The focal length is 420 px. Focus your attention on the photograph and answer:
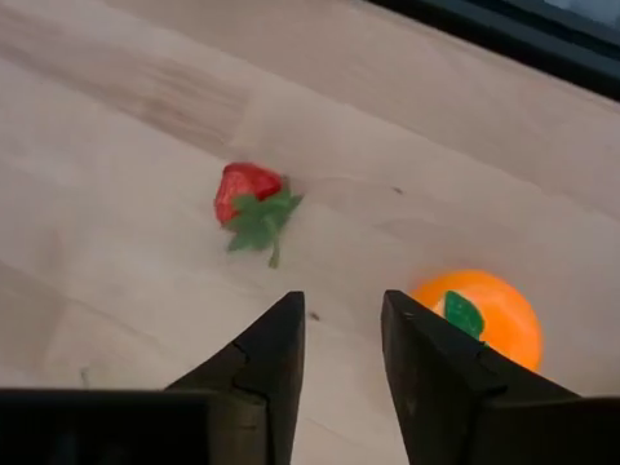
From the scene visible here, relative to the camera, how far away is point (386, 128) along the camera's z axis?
18.9cm

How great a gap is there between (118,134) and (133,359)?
108mm

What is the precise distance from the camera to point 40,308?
7.96 inches

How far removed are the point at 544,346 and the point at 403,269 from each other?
0.224ft

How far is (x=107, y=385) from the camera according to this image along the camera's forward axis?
0.20m

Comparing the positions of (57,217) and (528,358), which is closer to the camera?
(528,358)

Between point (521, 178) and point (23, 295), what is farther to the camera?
point (23, 295)

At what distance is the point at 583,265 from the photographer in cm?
17.9

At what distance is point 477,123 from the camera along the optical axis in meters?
0.18

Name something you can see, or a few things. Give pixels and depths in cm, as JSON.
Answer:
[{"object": "red strawberry", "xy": [243, 189], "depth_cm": 16.6}]

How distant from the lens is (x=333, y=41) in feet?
0.63

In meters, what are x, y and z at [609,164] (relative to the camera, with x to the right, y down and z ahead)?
(0.129, -0.029, 0.179)

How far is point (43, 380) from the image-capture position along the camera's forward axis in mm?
201

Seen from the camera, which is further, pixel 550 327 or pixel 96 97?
pixel 96 97

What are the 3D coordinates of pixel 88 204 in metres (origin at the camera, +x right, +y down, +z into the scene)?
(-0.108, -0.013, 0.201)

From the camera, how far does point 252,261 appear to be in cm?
19.2

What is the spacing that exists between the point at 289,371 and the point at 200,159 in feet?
0.47

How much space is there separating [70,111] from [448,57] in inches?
7.16
